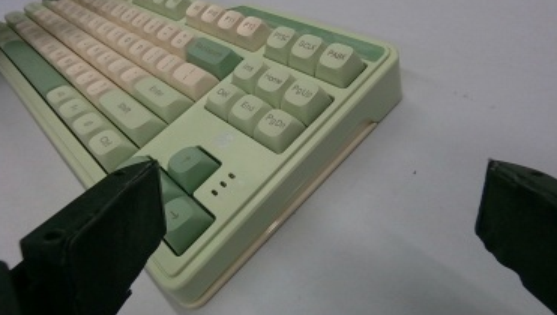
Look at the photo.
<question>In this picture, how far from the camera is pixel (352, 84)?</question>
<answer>0.153 m, roughly.</answer>
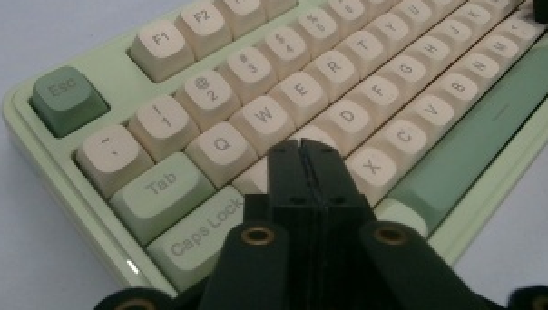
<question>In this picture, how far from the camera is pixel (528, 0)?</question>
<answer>0.202 m, roughly.</answer>
